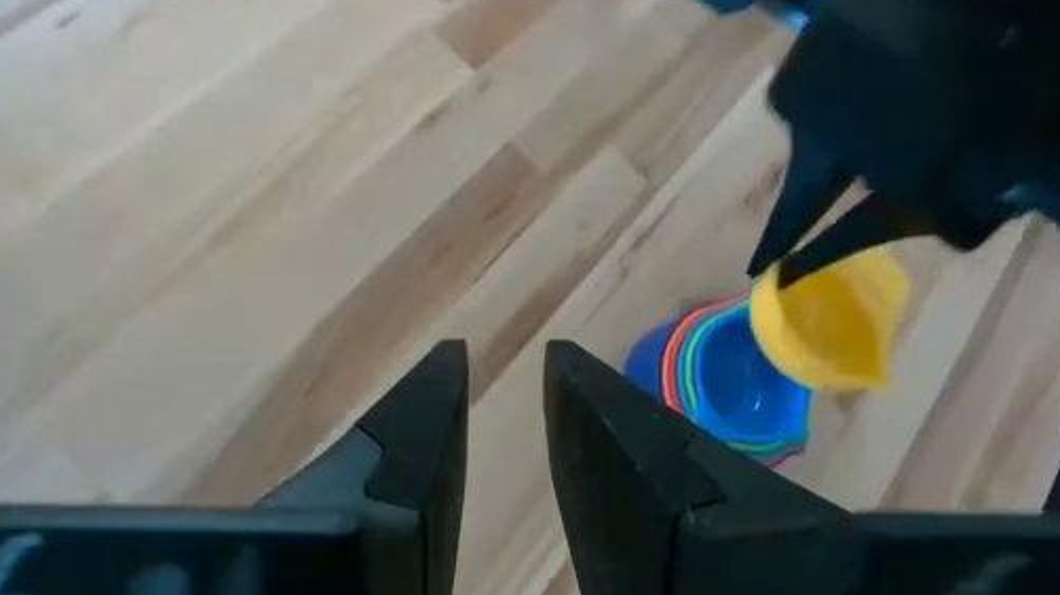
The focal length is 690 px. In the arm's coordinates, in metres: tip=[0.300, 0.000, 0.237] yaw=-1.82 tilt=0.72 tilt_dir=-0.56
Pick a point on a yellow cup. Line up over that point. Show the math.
Yellow cup: at (824, 323)
Spot straight below the gripper: (346, 454)
Offset right in the image ~ 0.154 m
Offset up in the image ~ 0.039 m
Image right, in the arm's axes = (cos(yaw), sin(yaw)) = (cos(-1.82), sin(-1.82)) = (-0.247, -0.969)
Image up, in the arm's axes = (-sin(yaw), cos(yaw)) = (0.969, -0.247)
Move = offset right * image right + offset up * image up = 0.154 * (-0.247, -0.969) + 0.039 * (0.969, -0.247) = (0.000, -0.159) m
Target = tip + move = (0.300, 0.000) + (0.000, -0.159) = (0.300, -0.159) m
Length of the move = sqrt(0.000**2 + (-0.159)**2) = 0.159 m
Already lined up (within 0.02 m)? 0.159 >= 0.02, so no
